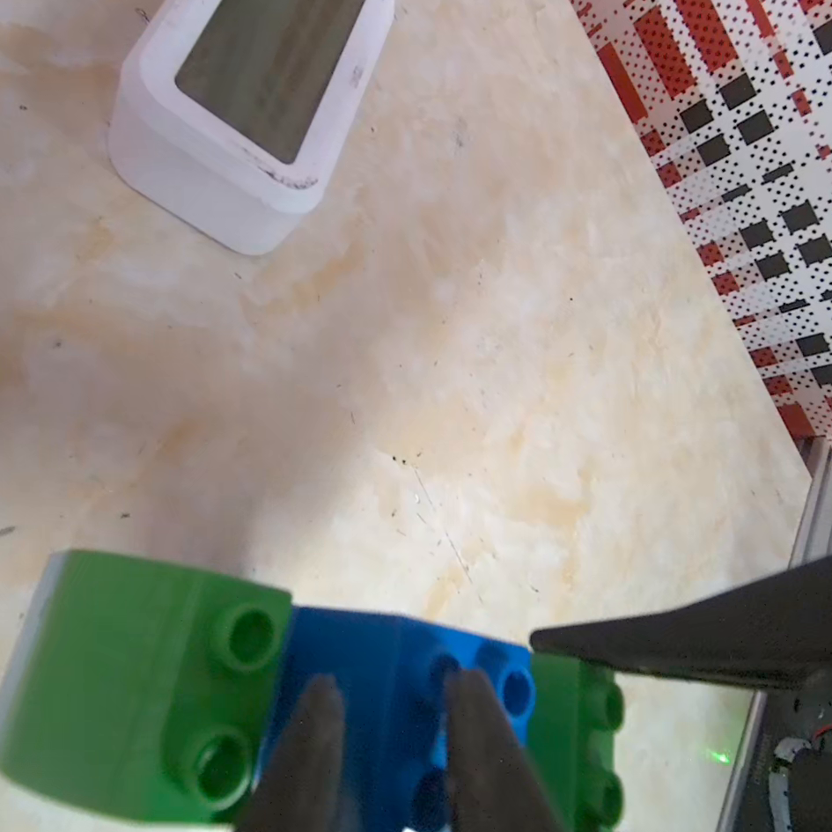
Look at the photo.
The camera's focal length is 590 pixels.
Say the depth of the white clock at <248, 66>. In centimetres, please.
About 21.4 cm.
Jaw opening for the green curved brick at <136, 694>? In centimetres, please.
4.2 cm or so.
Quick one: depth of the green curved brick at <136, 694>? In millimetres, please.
Close to 85 mm.
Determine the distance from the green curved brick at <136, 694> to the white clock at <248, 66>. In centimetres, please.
19.5 cm
